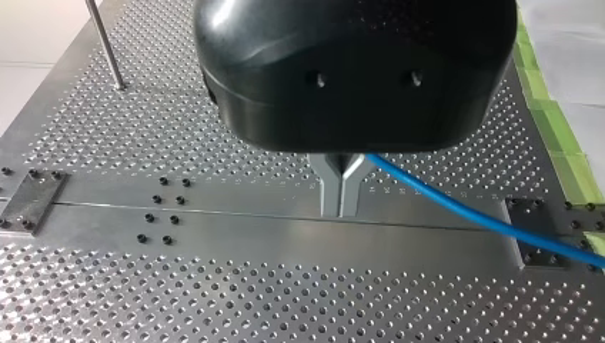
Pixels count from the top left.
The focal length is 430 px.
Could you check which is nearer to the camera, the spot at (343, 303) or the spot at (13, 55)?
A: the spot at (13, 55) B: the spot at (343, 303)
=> B: the spot at (343, 303)
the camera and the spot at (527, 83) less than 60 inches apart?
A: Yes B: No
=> A: Yes
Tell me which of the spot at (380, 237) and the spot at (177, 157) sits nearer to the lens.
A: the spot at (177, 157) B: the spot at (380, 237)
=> B: the spot at (380, 237)
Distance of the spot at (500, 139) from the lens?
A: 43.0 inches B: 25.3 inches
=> B: 25.3 inches
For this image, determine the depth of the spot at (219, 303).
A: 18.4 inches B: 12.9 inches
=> A: 18.4 inches
